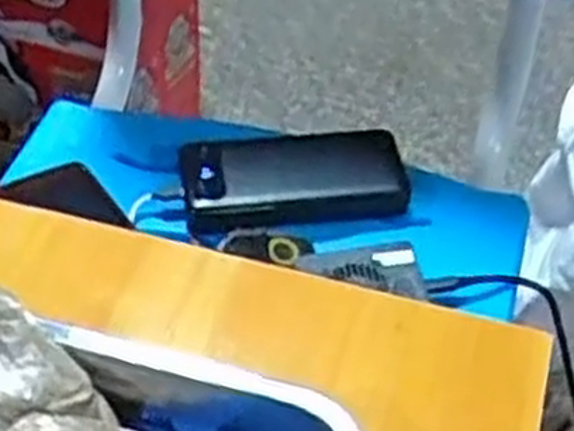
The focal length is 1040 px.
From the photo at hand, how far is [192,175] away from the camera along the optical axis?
76.9 centimetres

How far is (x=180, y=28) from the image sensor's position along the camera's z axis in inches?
56.53

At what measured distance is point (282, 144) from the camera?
815mm

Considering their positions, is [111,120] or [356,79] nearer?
[111,120]

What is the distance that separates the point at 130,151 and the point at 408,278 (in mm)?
257

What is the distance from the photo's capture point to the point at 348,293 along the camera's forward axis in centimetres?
56.6

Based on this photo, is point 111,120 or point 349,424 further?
point 111,120

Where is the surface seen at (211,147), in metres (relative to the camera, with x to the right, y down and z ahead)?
(-0.058, -0.052, 0.798)

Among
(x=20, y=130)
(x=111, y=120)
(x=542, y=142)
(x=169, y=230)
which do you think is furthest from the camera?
(x=542, y=142)

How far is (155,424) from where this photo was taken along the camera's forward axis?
481mm

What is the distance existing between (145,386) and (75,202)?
316mm

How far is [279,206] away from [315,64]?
1.328 m

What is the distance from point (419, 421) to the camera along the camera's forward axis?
1.712ft

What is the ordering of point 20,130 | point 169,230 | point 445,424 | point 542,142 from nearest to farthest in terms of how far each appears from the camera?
point 445,424 → point 169,230 → point 20,130 → point 542,142

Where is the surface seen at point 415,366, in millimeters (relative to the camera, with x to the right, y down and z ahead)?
(67, 79, 543)

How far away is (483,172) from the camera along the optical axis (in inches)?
71.20

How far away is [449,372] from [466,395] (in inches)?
0.60

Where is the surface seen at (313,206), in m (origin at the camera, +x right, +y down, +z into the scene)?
(0.019, -0.007, 0.764)

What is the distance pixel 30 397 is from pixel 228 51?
1.568m

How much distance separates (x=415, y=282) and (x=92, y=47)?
67.6 cm

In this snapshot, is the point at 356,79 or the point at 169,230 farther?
the point at 356,79

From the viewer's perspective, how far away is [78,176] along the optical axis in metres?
0.775

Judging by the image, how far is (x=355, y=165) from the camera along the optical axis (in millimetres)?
809
